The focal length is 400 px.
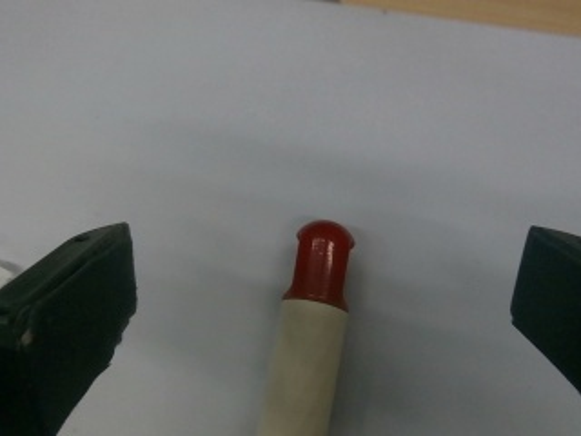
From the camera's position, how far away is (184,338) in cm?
14.6

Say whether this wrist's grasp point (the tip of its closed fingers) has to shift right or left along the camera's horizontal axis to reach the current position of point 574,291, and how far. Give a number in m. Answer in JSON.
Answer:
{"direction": "right", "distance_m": 0.047}

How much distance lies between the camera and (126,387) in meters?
0.139

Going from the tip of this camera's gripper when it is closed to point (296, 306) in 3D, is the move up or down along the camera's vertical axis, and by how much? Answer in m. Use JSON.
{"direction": "down", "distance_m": 0.023}

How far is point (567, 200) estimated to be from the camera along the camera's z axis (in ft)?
0.543

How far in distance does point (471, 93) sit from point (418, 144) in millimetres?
41

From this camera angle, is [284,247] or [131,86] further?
[131,86]

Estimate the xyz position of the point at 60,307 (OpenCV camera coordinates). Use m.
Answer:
(-0.037, 0.015, 0.063)

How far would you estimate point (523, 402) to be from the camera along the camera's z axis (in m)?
0.135

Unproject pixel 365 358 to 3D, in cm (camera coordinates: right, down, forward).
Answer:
(2.7, 5.0, 14.2)

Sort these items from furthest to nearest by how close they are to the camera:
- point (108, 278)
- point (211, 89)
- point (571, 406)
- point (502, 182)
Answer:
point (211, 89), point (502, 182), point (571, 406), point (108, 278)

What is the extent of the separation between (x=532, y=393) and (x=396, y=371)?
46 millimetres

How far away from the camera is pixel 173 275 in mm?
156

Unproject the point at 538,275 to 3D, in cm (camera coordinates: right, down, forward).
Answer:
(5.2, 1.2, 8.3)

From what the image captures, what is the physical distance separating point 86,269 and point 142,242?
0.312 feet

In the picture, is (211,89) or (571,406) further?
(211,89)

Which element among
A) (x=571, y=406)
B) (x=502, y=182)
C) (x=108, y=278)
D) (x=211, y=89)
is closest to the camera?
(x=108, y=278)

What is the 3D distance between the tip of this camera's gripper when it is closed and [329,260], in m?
0.026

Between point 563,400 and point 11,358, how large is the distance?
0.527 ft

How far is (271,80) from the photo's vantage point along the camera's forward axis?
19.5 cm

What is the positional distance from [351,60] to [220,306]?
0.446 ft

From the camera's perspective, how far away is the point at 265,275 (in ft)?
0.509

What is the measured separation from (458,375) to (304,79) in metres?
0.146

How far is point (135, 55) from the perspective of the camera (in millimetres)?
204

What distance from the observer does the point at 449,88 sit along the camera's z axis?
0.191m

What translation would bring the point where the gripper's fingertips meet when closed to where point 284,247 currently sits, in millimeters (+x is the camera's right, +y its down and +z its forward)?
(-9, 6, 47)

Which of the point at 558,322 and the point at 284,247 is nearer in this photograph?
the point at 558,322
